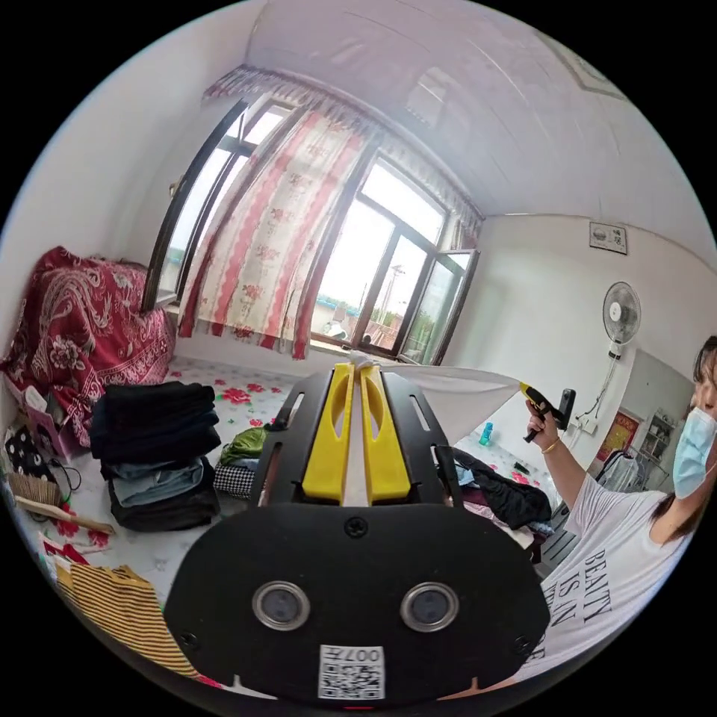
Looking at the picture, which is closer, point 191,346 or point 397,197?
point 191,346

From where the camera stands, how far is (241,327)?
1448 mm

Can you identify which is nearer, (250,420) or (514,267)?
(250,420)

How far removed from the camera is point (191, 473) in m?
0.46

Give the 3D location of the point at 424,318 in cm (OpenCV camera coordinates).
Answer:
(75.3, -55.0, 238.1)

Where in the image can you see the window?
[389, 275]

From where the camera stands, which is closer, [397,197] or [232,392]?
[232,392]

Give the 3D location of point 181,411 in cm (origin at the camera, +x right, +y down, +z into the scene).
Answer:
(-48.6, 12.7, 44.1)

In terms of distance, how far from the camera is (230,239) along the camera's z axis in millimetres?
1185

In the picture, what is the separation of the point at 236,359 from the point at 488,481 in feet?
6.34

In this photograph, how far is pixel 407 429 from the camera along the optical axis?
8.1cm

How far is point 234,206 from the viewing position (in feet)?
3.58

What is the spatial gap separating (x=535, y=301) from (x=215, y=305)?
276.6 cm

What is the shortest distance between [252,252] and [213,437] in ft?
4.45

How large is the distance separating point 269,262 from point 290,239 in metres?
0.24

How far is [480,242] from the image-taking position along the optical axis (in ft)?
6.74

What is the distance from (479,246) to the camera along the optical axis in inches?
81.57

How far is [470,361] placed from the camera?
2100 millimetres
